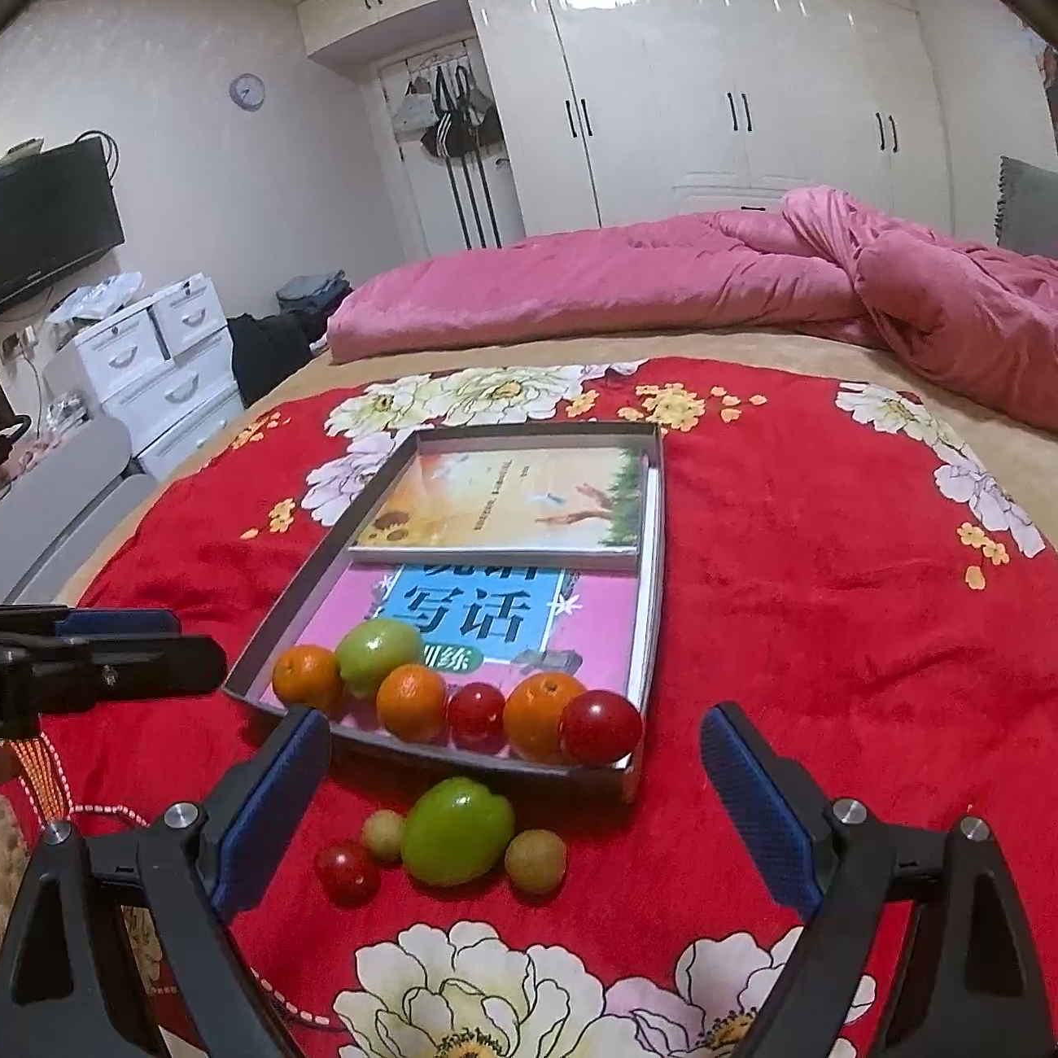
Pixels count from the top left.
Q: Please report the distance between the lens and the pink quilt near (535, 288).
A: 700 millimetres
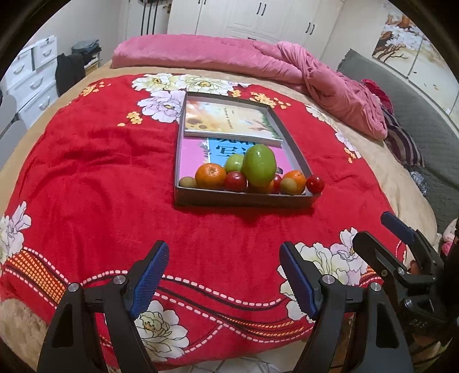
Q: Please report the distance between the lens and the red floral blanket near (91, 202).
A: 186 millimetres
